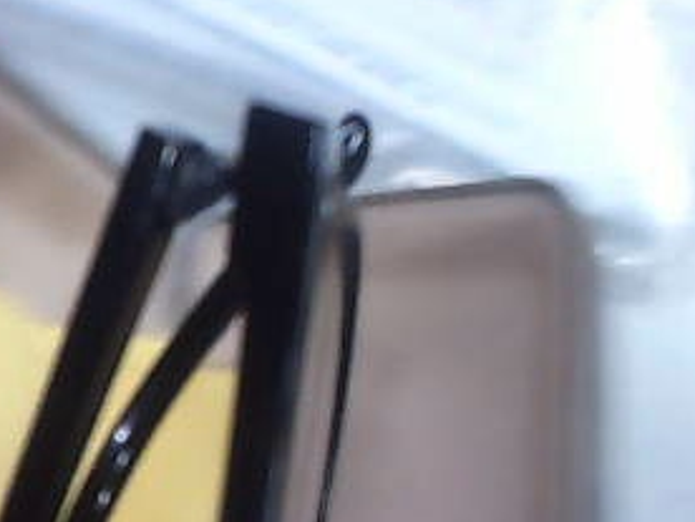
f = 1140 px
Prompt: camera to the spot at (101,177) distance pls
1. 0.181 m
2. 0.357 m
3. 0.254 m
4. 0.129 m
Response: 1

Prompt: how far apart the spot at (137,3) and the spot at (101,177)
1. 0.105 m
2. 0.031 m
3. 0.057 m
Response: 2

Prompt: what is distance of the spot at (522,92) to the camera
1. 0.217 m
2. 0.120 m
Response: 1

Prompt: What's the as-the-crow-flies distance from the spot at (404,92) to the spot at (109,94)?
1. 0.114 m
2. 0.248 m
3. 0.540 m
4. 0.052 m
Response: 4

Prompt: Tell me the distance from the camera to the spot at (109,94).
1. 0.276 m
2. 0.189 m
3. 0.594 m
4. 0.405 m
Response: 2

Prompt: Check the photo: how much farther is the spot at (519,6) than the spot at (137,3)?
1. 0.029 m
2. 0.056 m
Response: 1

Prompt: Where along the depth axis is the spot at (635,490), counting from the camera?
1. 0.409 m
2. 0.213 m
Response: 2

